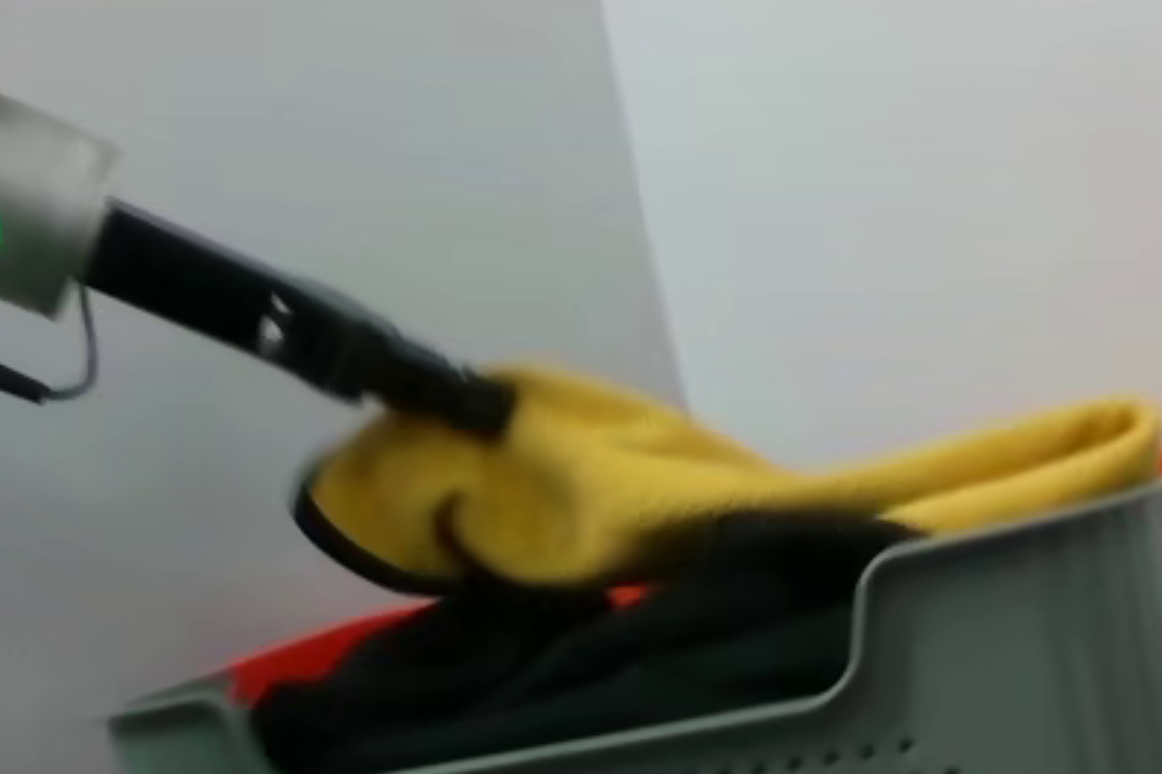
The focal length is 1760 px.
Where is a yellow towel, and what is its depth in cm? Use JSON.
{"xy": [599, 483], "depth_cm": 54.6}
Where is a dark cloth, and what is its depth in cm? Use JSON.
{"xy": [500, 670], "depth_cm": 54.9}
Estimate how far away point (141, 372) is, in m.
0.782
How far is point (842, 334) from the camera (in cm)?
77.6
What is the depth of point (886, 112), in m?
0.723
